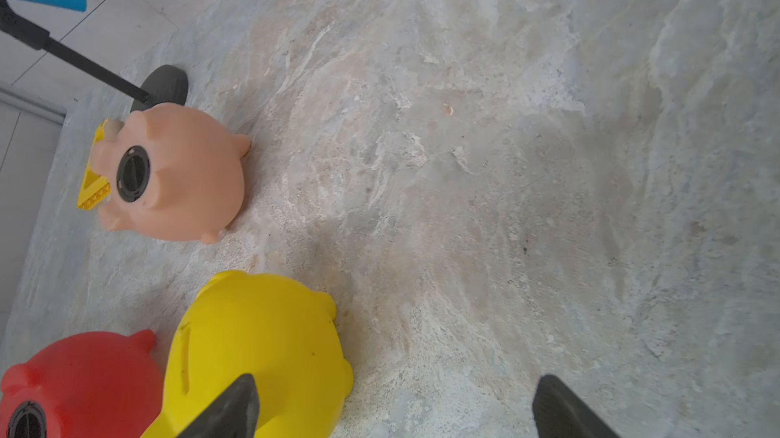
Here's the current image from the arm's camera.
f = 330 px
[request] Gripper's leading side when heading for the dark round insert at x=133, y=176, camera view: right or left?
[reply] Left
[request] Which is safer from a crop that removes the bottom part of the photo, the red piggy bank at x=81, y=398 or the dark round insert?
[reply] The dark round insert
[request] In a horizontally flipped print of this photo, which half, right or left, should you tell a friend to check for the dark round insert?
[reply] Right
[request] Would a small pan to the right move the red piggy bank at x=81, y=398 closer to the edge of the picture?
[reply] Yes
